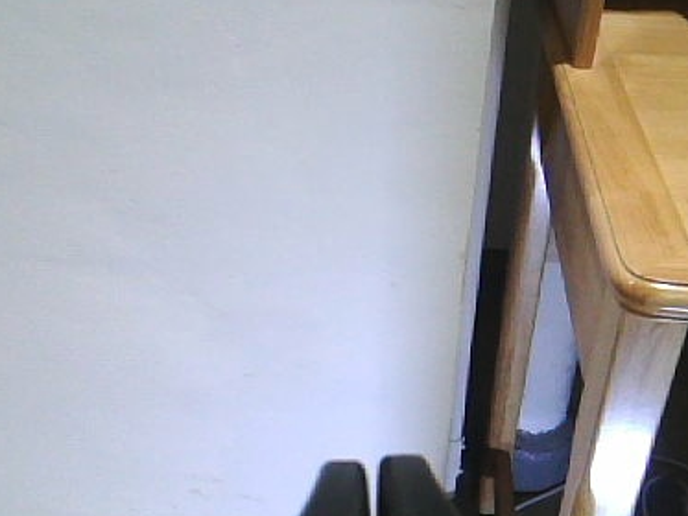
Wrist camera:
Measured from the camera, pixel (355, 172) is 0.794 m away.
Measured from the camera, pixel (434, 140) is 0.771 m away.
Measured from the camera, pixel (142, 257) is 0.864 m away.
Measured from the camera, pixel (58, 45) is 0.754 m away.
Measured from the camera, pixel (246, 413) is 0.963 m away.
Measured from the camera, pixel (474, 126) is 0.759 m away.
